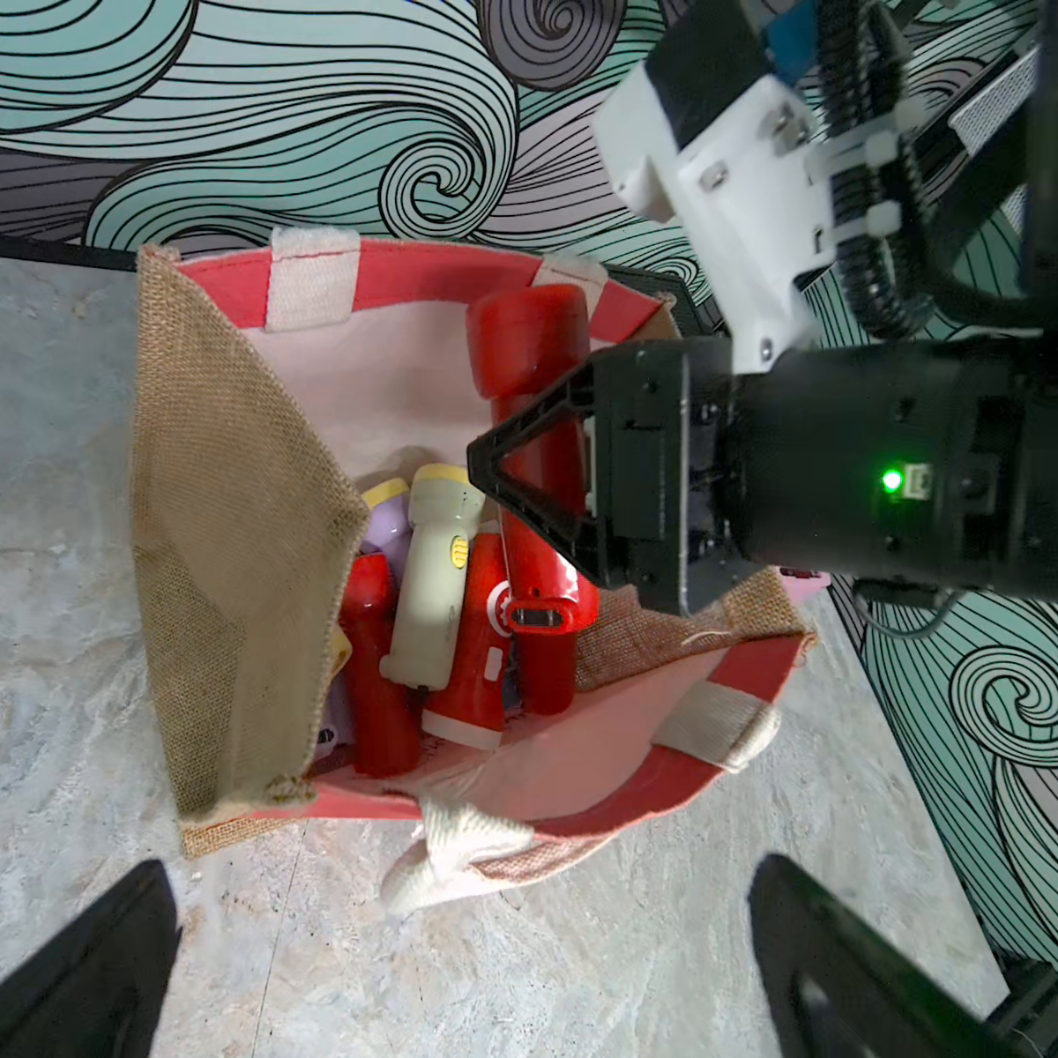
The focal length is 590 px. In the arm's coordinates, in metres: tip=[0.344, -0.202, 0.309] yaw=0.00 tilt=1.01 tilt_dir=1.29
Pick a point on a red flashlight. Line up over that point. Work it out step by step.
Red flashlight: pixel (386, 725)
Going straight down, the gripper lands at: (249, 873)
Offset right in the image ~ 0.058 m
Offset up in the image ~ 0.070 m
Image right, in the arm's axes = (cos(yaw), sin(yaw)) = (cos(0.00), sin(0.00)) = (1.000, 0.000)
Image up, in the arm's axes = (-sin(yaw), cos(yaw)) = (0.000, 1.000)
Move = offset right * image right + offset up * image up = 0.058 * (1.000, 0.000) + 0.070 * (0.000, 1.000) = (0.058, 0.070) m
Goal = tip + move = (0.344, -0.202) + (0.058, 0.070) = (0.402, -0.132) m
Distance to move = sqrt(0.058**2 + 0.070**2) = 0.091 m
Lined up already (within 0.02 m)? 0.091 >= 0.02, so no
